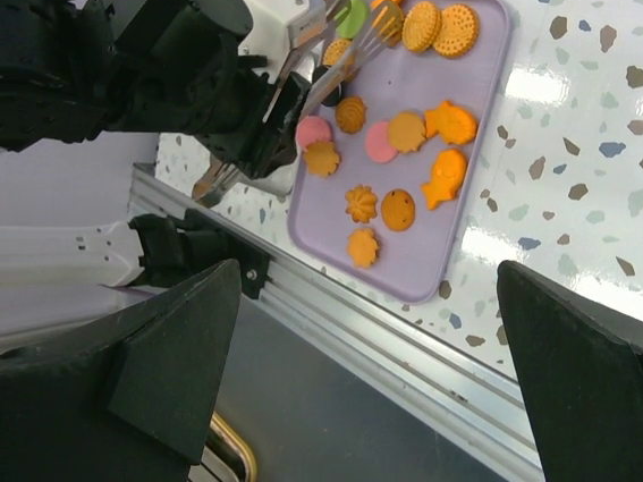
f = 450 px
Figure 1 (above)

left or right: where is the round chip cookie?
Right.

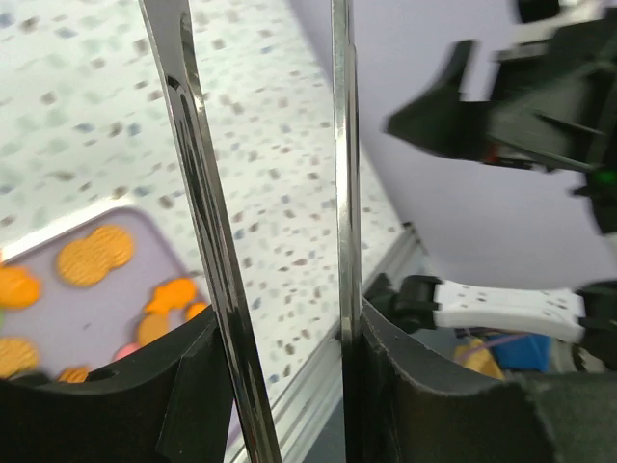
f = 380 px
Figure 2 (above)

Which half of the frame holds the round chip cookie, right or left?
Left.

